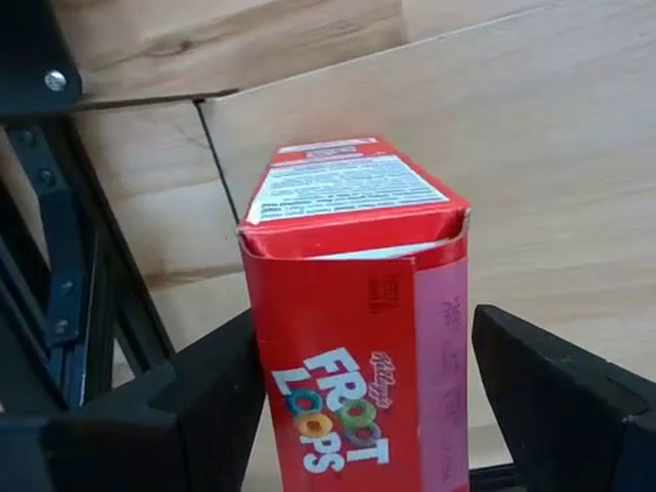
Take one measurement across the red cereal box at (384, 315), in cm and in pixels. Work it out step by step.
True size ≈ 3.8 cm
Edge pixels: (253, 315), (466, 315)
Size in pixels = 466 - 253 = 213 px
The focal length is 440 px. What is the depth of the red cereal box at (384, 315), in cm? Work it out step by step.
Depth = focal length × true size / size in pixels = 440 × 3.8 / 213 = 7.8 cm
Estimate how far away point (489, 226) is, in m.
0.204
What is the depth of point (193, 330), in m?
0.283
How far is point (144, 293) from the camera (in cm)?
26.8
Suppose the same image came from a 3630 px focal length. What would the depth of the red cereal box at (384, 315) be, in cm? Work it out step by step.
Depth = focal length × true size / size in pixels = 3630 × 3.8 / 213 = 64.8 cm
